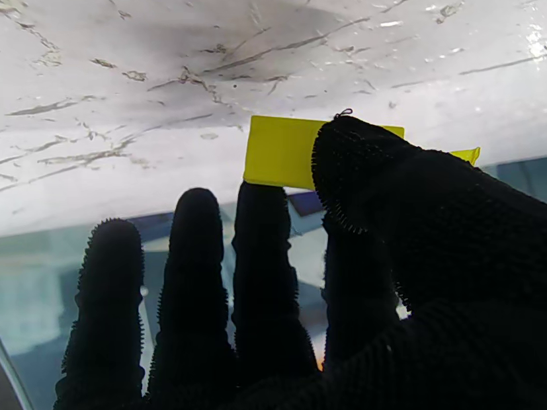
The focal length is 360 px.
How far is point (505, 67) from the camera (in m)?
0.143
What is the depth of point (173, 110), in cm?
12.1
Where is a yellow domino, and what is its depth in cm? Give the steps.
Location: (280, 143)
Edges: (280, 186), (288, 118)
Apparent size = sqrt((288 - 280)^2 + (186 - 118)^2) = 68 px
Real size ≈ 2.2 cm
Depth = focal length * real size / apparent size = 360 * 2.2 / 68 = 11.6 cm
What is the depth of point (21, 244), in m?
0.462
